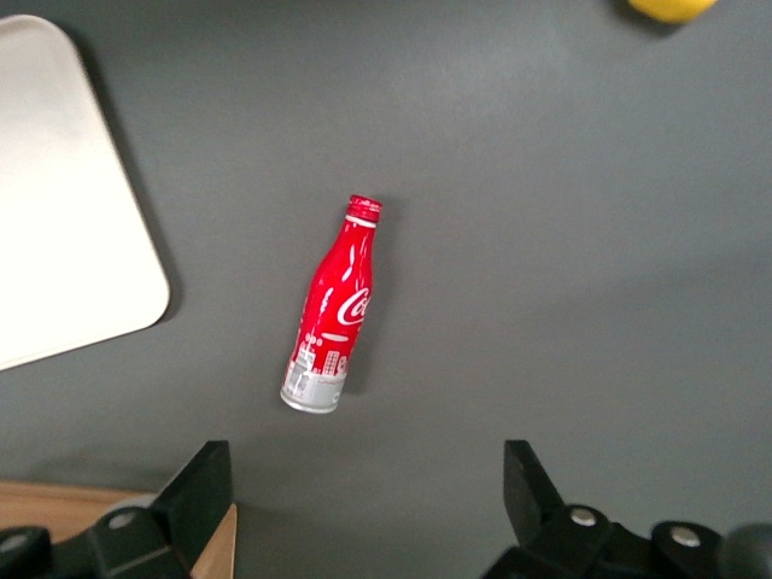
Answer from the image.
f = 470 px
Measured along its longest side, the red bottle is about 0.181m.
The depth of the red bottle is 0.370m.
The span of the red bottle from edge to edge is 0.048m.
